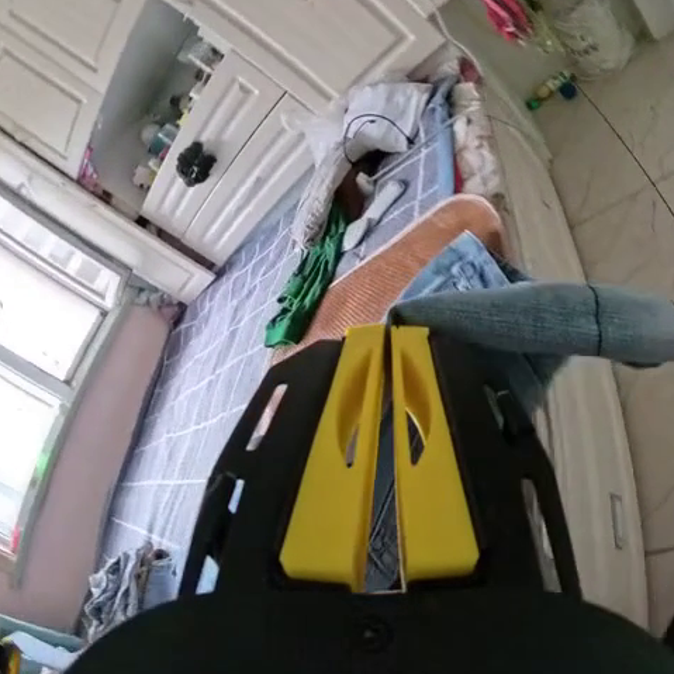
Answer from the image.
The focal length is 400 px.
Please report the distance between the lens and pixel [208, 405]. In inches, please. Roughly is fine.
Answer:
Around 52 inches
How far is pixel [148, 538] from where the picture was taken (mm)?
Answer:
Around 1225 millimetres
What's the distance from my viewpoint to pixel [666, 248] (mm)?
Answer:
Around 825 millimetres
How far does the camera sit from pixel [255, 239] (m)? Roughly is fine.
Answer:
Around 1.94 metres
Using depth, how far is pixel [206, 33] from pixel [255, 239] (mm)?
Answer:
Around 984 millimetres
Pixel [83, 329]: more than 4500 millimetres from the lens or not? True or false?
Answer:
False
